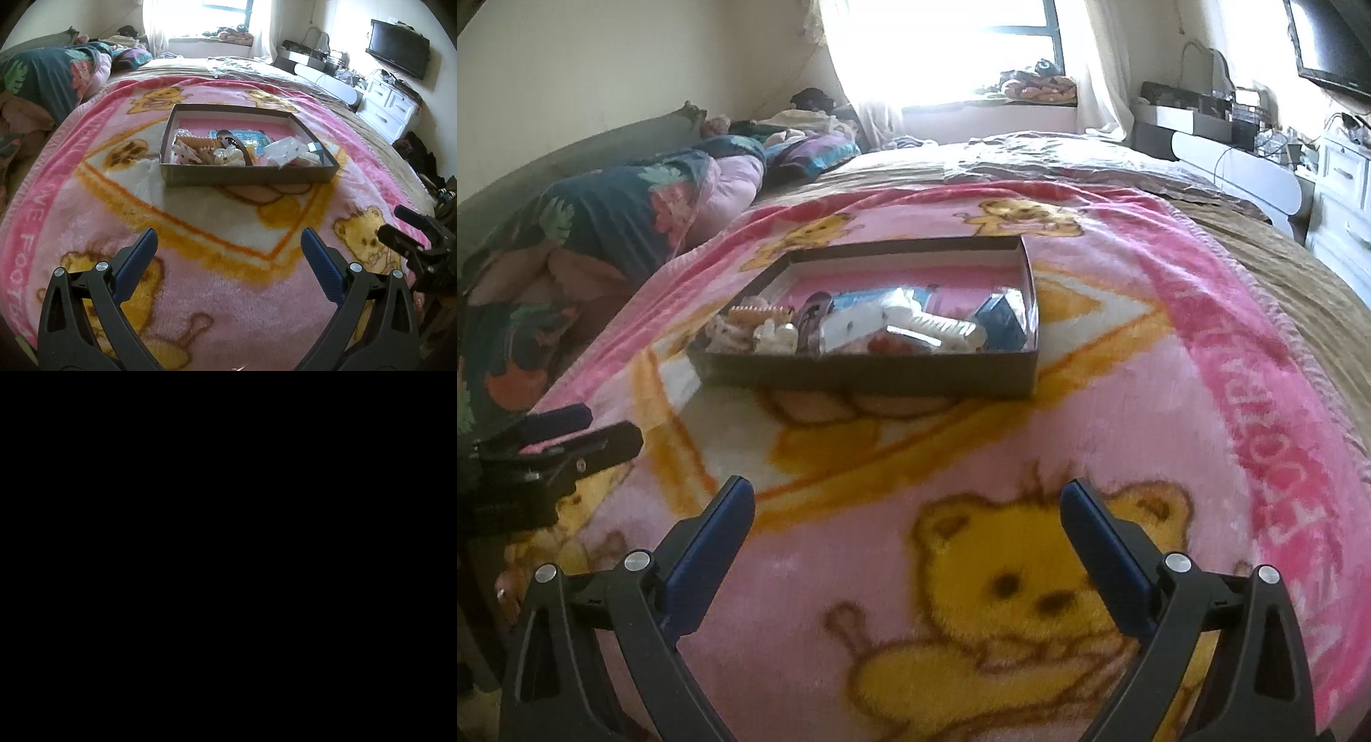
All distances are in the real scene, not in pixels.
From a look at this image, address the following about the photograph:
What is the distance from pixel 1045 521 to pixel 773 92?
319.8 centimetres

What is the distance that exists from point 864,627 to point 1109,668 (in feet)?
0.377

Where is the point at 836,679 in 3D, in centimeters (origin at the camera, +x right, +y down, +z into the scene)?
(-3.4, 13.9, 12.6)

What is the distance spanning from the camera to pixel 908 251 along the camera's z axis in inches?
17.36

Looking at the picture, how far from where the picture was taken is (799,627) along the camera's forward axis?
14.5 cm

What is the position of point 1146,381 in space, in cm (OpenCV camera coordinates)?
(17.4, 0.7, 24.6)

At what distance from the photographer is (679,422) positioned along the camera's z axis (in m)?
0.284

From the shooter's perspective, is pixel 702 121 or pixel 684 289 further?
pixel 702 121

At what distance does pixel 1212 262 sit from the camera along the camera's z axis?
0.369 m

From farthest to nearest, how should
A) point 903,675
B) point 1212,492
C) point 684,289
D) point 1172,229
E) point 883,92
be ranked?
point 883,92 → point 684,289 → point 1172,229 → point 1212,492 → point 903,675

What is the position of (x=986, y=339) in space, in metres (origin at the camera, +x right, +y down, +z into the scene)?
(0.051, -0.022, 0.265)

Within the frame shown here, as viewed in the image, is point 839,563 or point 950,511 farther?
point 950,511

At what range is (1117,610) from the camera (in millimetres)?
67

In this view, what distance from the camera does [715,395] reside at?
30.9 cm

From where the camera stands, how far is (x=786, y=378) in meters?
0.290

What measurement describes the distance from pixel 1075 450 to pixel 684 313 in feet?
1.798

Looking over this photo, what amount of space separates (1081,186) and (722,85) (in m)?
2.661

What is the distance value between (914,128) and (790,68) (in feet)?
3.611

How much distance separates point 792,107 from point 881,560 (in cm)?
295.3

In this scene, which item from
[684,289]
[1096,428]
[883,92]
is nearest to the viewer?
[1096,428]

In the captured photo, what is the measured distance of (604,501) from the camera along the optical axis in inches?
8.26

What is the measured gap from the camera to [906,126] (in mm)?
2426

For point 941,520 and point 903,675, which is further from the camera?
point 941,520
